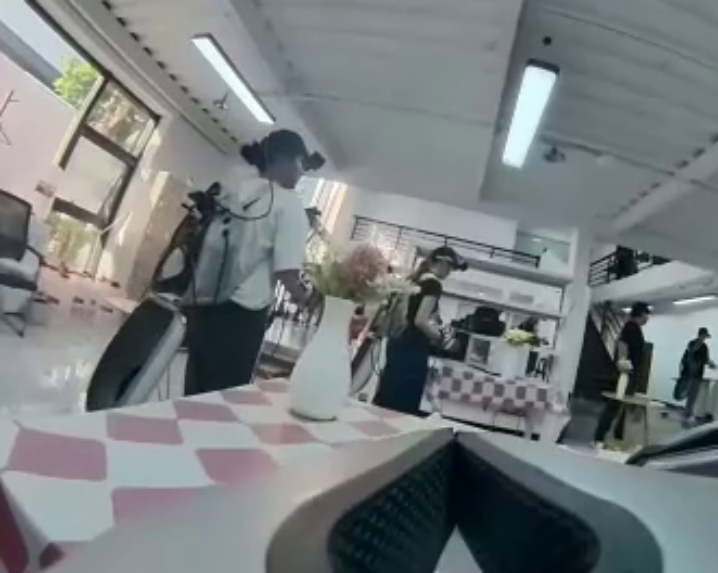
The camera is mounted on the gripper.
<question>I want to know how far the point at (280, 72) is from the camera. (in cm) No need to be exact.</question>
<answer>278 centimetres, roughly.</answer>
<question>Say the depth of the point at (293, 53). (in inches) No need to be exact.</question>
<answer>It's roughly 103 inches from the lens.</answer>
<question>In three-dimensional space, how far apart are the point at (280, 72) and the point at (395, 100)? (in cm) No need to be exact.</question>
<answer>Close to 111 centimetres.</answer>
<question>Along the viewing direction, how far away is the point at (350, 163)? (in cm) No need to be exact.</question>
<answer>I'd estimate 443 centimetres.</answer>
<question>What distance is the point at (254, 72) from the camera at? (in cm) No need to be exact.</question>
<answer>The depth is 311 centimetres.</answer>
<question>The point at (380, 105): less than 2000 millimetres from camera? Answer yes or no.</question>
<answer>No.</answer>
